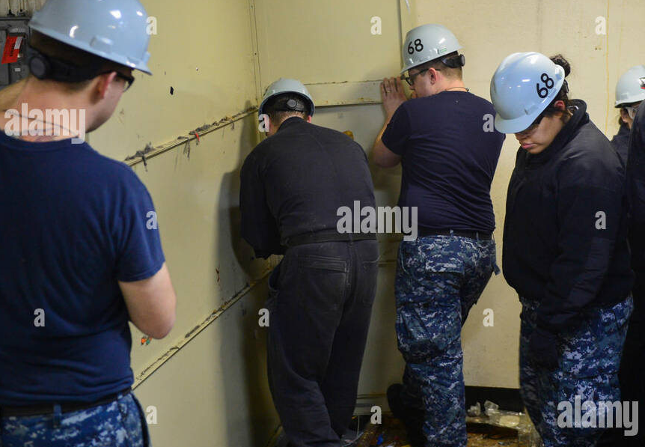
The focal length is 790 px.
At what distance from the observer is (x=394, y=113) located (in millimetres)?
3611

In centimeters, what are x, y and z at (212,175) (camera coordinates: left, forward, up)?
(43, 312, 18)

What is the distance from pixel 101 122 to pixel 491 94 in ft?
5.01

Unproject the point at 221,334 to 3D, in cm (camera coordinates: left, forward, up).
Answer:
(40, 317, -44)

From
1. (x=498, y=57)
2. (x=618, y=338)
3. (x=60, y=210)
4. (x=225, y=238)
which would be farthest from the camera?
(x=498, y=57)

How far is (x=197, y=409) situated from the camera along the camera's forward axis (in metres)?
2.90

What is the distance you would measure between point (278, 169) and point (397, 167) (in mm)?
961

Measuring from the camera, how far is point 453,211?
333 cm

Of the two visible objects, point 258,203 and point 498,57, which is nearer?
point 258,203

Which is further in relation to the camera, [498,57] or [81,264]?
[498,57]

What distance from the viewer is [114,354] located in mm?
1782

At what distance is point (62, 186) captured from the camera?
5.33 feet

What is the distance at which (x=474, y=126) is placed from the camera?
3362 millimetres

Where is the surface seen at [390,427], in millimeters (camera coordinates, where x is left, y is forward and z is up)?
(-348, 4023, -1052)

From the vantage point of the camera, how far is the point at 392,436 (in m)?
3.93

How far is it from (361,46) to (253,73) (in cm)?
54

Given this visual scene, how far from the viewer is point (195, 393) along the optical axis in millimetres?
2889

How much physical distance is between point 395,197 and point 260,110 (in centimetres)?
88

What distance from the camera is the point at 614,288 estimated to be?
106 inches

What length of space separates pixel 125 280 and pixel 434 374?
1897 millimetres

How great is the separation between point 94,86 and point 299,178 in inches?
60.3

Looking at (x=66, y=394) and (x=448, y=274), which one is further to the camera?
(x=448, y=274)

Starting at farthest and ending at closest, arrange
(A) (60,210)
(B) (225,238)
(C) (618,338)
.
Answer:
(B) (225,238) → (C) (618,338) → (A) (60,210)
